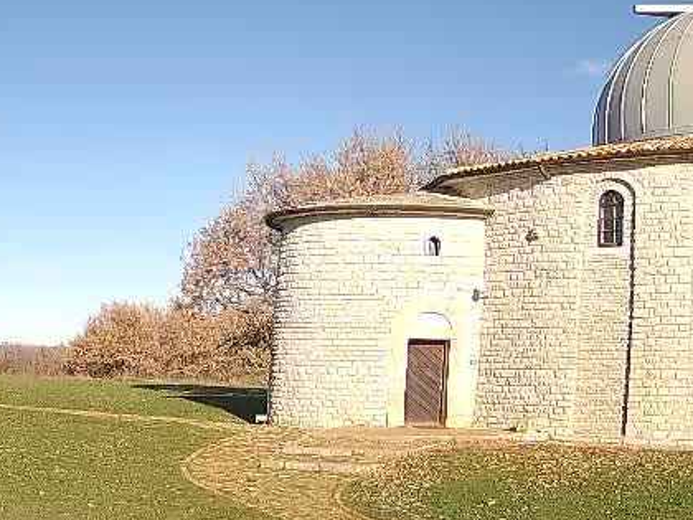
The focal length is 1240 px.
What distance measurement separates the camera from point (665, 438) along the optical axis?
2411 centimetres

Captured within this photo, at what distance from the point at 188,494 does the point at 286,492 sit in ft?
5.14

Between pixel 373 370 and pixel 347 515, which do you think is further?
pixel 373 370

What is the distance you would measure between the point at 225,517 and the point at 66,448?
5.97 m

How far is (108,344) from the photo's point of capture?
50719 mm

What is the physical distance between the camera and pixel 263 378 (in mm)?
47880

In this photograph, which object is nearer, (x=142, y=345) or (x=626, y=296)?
(x=626, y=296)

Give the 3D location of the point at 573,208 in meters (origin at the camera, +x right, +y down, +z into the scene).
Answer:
(4.43, -1.04, 25.37)

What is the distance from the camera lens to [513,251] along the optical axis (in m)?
26.2

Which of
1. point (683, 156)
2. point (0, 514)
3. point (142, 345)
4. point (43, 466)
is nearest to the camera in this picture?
point (0, 514)

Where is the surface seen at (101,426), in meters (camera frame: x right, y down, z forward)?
(-4.94, 3.35, 24.68)

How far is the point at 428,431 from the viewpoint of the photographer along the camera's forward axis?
2542 cm

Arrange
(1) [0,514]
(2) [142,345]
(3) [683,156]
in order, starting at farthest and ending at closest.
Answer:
(2) [142,345] → (3) [683,156] → (1) [0,514]

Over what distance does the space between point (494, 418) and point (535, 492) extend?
25.2ft

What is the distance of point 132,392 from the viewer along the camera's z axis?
3572cm

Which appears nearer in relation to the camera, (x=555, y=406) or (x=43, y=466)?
(x=43, y=466)

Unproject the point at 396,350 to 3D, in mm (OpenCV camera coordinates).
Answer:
(985, 1874, 26301)

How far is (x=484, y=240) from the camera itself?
87.9 feet

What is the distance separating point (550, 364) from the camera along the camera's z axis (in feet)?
83.2

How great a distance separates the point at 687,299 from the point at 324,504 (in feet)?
32.3

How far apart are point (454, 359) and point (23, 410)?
9558mm

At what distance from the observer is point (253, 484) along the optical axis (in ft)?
61.6

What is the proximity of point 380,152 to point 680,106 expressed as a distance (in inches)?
942
